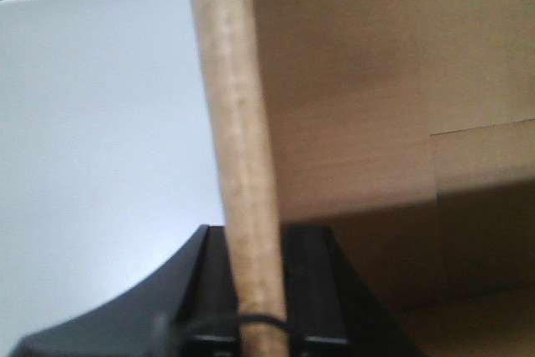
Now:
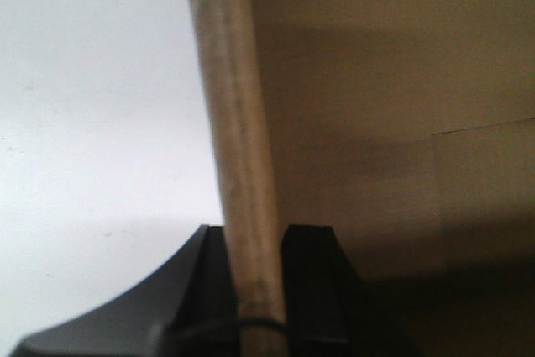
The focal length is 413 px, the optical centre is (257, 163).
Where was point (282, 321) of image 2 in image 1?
[283, 318]
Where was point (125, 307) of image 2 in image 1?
on the gripper
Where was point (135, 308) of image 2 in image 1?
on the gripper
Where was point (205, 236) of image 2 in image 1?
on the gripper
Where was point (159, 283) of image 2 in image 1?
on the gripper
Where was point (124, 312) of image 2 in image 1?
on the gripper
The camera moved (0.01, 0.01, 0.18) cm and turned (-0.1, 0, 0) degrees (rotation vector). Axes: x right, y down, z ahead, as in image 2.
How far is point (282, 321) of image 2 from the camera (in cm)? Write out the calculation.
Match in image 1: (283, 318)
Lens distortion: small
Corrected for the turn = (283, 318) rotated by (0.1, 0, 0) degrees = (283, 317)
Disparity in y = 317 - 321 = -4 px, too small to triangulate
Depth by eye ≈ 7.5 cm
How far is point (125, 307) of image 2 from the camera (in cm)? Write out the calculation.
Match in image 1: it moves with the camera, so can't triangulate
Depth by eye ≈ 7.1 cm
